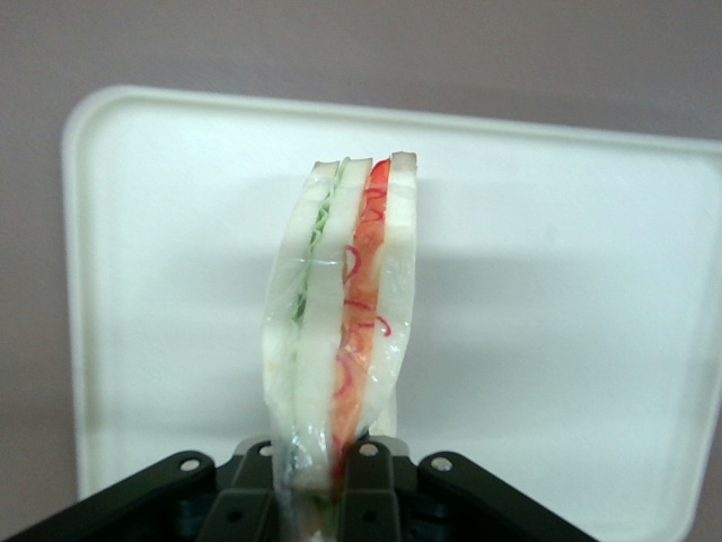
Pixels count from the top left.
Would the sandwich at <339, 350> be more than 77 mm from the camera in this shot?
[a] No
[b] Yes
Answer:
[b] Yes
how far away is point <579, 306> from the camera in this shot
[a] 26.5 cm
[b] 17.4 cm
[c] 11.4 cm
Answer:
[a] 26.5 cm
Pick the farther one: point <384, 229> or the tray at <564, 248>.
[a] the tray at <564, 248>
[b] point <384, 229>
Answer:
[a] the tray at <564, 248>
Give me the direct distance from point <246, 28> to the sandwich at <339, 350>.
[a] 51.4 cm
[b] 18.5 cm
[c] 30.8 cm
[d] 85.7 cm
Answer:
[b] 18.5 cm
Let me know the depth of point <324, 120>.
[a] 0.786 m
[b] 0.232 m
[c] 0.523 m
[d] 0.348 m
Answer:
[b] 0.232 m
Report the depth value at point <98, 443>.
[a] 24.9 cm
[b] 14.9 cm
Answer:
[a] 24.9 cm
